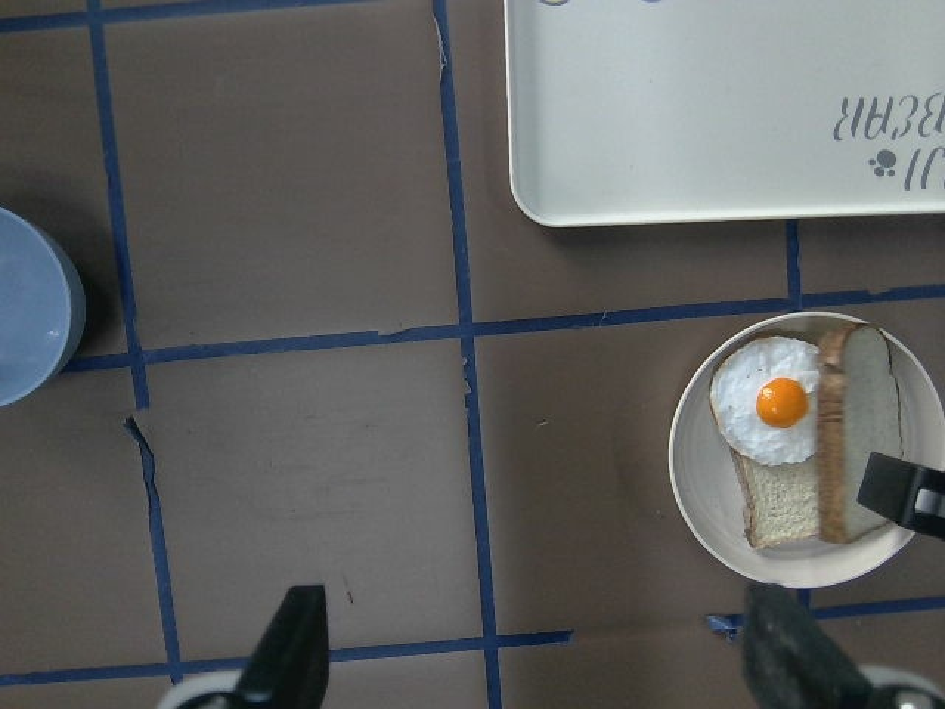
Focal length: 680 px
distance from fingertips to the bread near [858, 395] - 0.418 meters
lateral correction for the plate near [706, 491] - Right
the plate near [706, 491] forward offset from the jaw tips along the gripper's pointing direction - 0.333 meters
